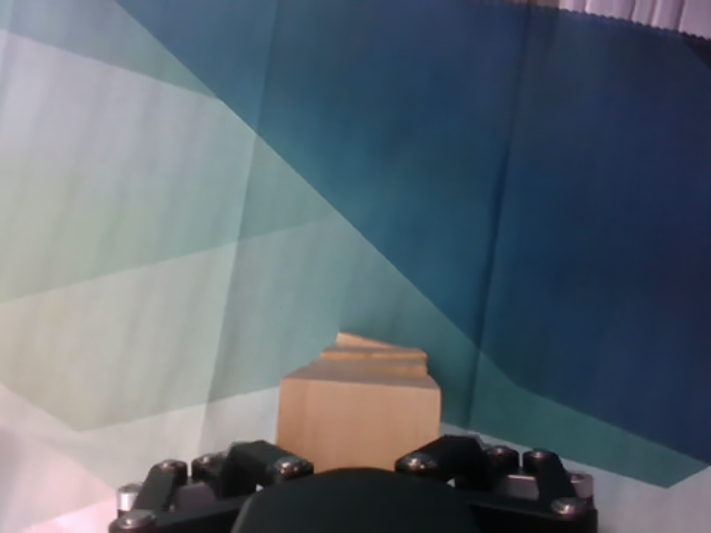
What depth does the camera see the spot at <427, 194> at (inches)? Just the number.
22

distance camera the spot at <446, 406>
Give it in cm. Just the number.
53

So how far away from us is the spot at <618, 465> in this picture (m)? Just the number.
0.53

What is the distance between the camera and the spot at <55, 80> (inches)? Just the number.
22

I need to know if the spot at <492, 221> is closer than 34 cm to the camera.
nope

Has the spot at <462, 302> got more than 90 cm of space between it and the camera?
nope

